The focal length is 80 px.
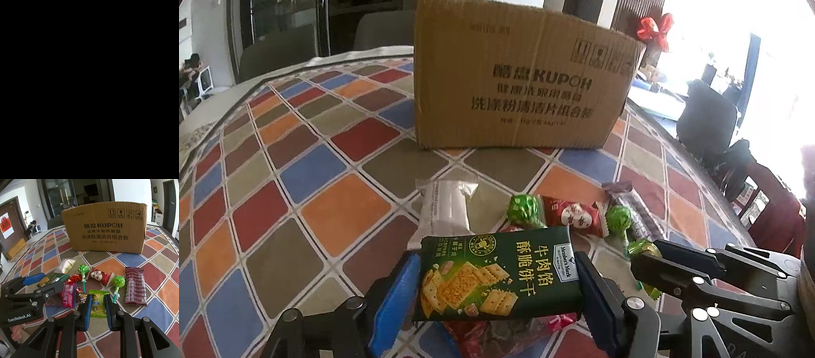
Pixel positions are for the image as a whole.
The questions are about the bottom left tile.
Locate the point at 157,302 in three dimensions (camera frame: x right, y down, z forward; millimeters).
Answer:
(131, 66, 115)

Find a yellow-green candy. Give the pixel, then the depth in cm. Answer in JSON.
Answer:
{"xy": [98, 305], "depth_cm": 10.5}

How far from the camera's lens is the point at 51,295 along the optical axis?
4.45 inches

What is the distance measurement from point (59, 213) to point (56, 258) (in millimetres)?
1843

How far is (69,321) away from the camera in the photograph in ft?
0.200

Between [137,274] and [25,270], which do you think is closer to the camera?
[137,274]

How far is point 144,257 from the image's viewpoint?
0.210m

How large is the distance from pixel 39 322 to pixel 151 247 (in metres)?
0.400

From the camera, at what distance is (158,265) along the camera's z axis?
178mm

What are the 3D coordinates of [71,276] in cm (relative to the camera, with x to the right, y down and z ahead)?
(-4.1, 1.9, 19.2)

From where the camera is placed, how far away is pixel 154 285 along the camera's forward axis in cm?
14.3

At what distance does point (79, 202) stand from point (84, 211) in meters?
3.751

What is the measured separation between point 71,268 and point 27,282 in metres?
0.127

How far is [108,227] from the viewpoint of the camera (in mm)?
198

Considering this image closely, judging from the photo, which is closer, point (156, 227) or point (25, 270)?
point (25, 270)

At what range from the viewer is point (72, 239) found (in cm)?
26.4

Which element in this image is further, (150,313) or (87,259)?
(87,259)

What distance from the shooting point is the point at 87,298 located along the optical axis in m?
0.098
